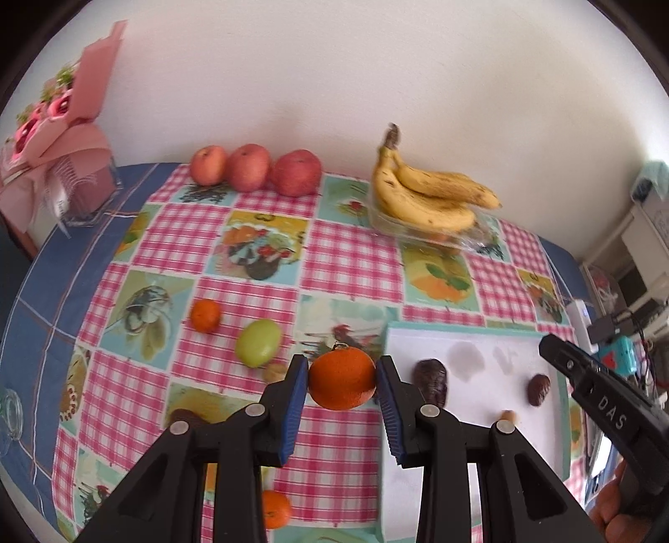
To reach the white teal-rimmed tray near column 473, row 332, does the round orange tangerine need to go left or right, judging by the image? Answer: right
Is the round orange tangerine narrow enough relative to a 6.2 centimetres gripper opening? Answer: Yep
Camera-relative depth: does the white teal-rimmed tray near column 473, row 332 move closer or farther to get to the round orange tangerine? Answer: closer
